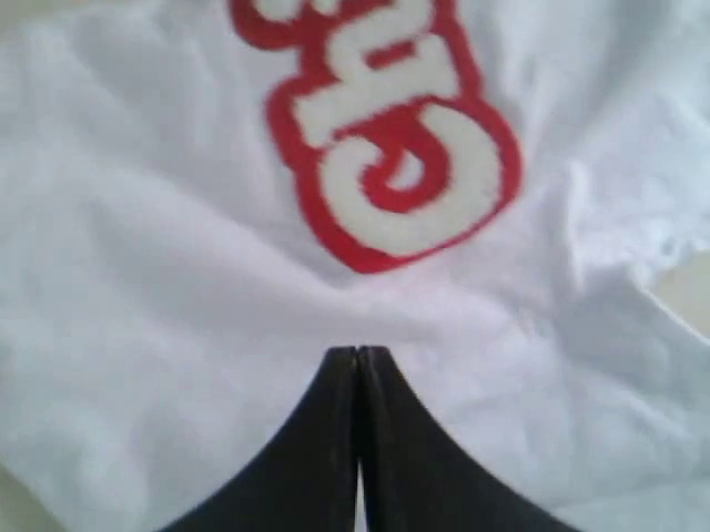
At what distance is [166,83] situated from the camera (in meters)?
0.234

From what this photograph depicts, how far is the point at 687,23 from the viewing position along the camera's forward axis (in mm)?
260

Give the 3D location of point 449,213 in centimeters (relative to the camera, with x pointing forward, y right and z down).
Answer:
(23.9, 4.3, -1.2)

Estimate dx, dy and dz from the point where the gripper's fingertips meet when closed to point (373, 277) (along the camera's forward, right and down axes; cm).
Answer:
(11.2, 0.7, -1.6)

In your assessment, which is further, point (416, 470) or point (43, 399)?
point (43, 399)

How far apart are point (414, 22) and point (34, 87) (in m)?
0.164

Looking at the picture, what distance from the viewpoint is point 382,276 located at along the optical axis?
232 mm

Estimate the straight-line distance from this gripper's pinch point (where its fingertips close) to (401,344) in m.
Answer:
0.112

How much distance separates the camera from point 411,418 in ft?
0.280

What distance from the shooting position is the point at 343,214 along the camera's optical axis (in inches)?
9.20

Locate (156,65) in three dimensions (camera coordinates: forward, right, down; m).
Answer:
(0.235, -0.084, -0.075)

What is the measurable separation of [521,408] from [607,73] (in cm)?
15.6

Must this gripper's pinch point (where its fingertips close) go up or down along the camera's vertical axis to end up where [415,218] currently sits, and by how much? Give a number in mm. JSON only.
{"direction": "up", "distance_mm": 42}

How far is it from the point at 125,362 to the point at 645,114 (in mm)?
250

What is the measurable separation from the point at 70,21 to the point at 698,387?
0.315m

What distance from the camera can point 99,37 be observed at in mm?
235

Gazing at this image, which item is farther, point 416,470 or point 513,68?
point 513,68

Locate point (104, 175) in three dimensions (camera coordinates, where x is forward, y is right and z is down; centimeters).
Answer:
(22.7, -10.2, -2.7)

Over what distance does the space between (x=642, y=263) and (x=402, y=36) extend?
14.7 cm

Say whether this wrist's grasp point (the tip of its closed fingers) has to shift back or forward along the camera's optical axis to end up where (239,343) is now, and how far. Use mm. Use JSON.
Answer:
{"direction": "forward", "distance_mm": 104}

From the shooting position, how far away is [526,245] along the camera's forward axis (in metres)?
0.241

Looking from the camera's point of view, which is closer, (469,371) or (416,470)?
(416,470)

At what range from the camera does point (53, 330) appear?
0.214 m

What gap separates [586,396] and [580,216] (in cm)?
7.8

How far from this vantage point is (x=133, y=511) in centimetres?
21.0
